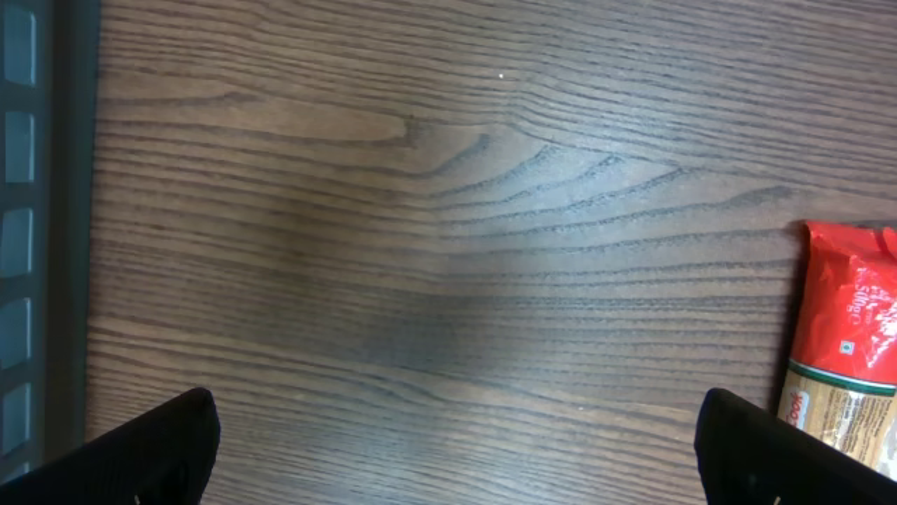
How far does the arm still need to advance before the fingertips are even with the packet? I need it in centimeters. ~8.2 cm
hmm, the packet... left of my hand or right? right
